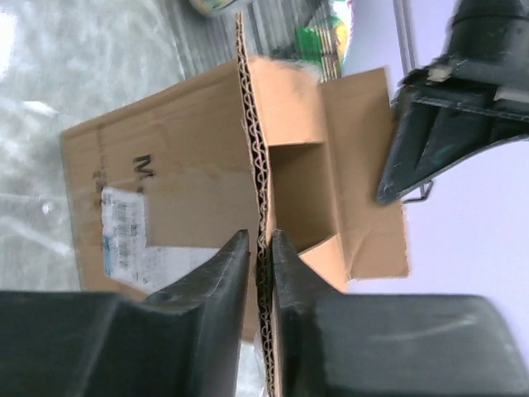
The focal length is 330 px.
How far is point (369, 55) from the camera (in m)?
0.75
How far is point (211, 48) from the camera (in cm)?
45.6
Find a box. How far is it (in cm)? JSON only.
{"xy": [258, 148], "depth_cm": 13.7}
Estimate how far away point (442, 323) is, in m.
0.03
